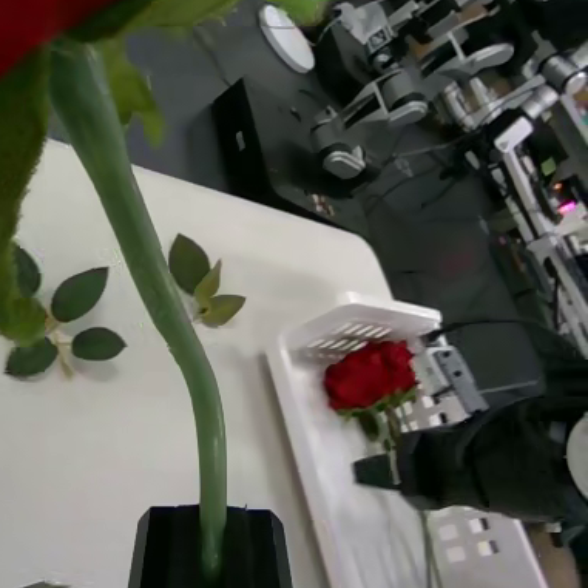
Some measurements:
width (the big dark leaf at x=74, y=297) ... 1.2 inches
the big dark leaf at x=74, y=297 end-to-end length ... 2.3 inches
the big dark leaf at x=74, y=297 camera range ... 19.5 inches
